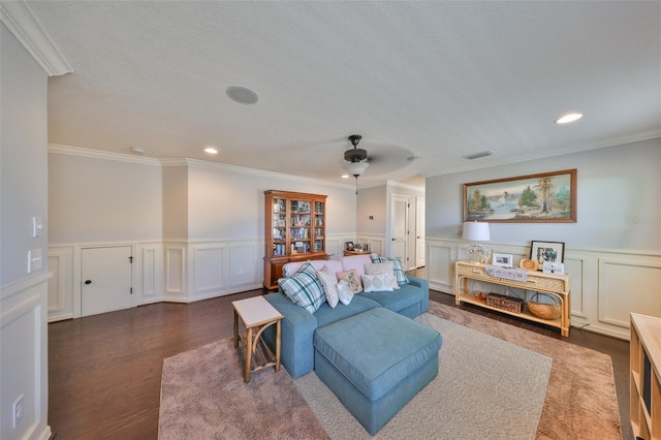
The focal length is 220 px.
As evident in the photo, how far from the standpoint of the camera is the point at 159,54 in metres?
1.32

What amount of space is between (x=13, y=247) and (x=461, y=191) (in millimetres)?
4906

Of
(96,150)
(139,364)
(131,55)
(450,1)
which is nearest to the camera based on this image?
(450,1)

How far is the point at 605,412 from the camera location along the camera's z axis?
5.26 ft

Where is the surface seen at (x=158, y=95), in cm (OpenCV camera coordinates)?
(-138, -100, 175)

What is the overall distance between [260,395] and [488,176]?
4258 millimetres

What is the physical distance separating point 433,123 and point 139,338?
408cm

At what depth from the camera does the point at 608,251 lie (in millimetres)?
2668

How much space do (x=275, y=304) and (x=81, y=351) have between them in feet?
6.94

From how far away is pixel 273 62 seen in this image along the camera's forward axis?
1.38m

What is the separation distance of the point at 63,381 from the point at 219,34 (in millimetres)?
3033

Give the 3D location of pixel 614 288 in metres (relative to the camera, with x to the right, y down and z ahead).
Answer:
(3.44, 0.83, 2.66)

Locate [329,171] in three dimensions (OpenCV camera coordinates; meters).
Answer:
(-0.01, -0.96, 4.38)

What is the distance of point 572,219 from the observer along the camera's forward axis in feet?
9.46

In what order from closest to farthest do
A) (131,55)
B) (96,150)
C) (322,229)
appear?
(131,55), (96,150), (322,229)

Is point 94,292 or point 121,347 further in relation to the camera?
point 94,292

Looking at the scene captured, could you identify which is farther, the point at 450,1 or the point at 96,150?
the point at 96,150

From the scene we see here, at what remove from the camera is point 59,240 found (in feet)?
9.80

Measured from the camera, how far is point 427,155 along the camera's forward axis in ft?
10.7

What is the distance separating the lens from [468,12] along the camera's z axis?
1.05 metres

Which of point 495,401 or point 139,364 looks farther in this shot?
point 139,364

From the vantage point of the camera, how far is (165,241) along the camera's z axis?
12.2 ft

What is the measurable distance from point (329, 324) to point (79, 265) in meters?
3.70
